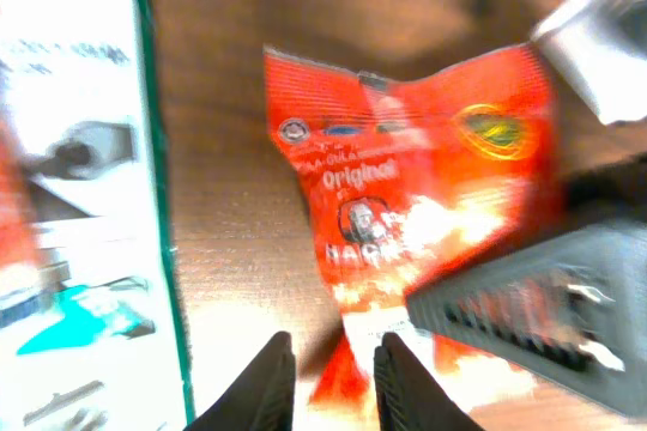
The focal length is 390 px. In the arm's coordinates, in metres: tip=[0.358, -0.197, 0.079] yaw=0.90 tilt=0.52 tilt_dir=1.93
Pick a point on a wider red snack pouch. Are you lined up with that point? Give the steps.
Wider red snack pouch: at (419, 155)
Spot straight below the gripper: (276, 289)
Offset right in the picture ≈ 0.048 m
Offset up in the picture ≈ 0.057 m
Picture right, in the arm's axes = (cos(yaw), sin(yaw)) = (cos(0.90), sin(0.90)) = (0.622, 0.783)
Picture up, in the arm's axes = (-sin(yaw), cos(yaw)) = (-0.783, 0.622)
Move = offset right × picture right + offset up × picture up = 0.048 × (0.622, 0.783) + 0.057 × (-0.783, 0.622) = (-0.015, 0.073) m
New position = tip + move = (0.358, -0.197) + (-0.015, 0.073) = (0.343, -0.124) m
Distance to move = √((-0.015)² + 0.073²) = 0.075 m
Lined up (within 0.02 m)? 0.075 ≥ 0.02, so no
